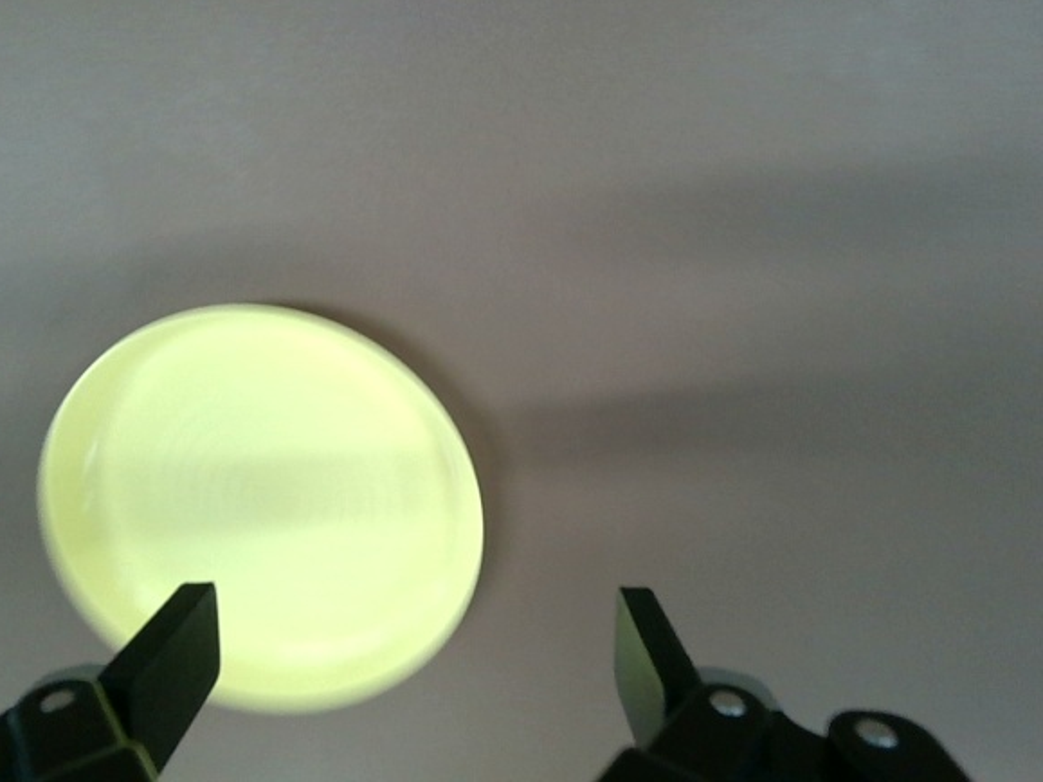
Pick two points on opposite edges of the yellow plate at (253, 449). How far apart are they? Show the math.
Physical size ~ 18.5 cm
Opposite edges: (66, 400), (463, 609)
Apparent size = sqrt((463 - 66)**2 + (609 - 400)**2) = 449 px
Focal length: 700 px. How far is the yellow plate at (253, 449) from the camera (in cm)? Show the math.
Distance = focal length * physical size / apparent size = 700 * 18.5 / 449 = 28.8 cm
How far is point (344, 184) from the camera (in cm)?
26.7
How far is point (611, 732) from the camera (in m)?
0.332
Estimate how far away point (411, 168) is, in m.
0.264
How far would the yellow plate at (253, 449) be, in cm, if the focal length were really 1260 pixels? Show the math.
Distance = focal length * physical size / apparent size = 1260 * 18.5 / 449 = 51.9 cm
